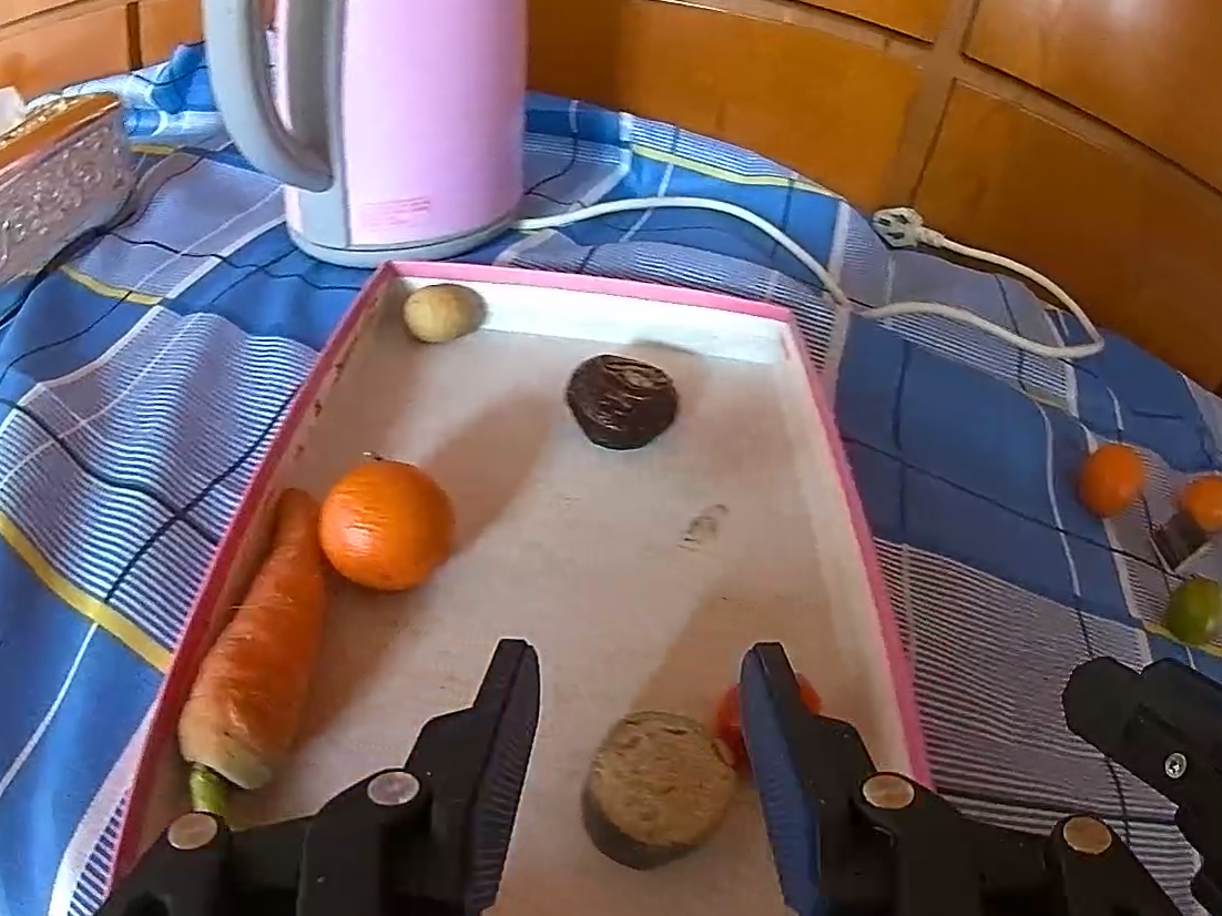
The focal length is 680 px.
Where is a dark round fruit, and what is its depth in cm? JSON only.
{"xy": [623, 401], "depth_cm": 24.5}
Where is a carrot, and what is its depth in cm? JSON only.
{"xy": [261, 651], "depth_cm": 14.7}
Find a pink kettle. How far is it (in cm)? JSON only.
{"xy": [377, 30], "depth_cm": 24.2}
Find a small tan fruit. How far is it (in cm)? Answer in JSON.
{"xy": [444, 313], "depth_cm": 27.7}
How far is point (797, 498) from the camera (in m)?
0.252
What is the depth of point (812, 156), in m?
0.458
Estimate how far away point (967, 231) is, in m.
0.463
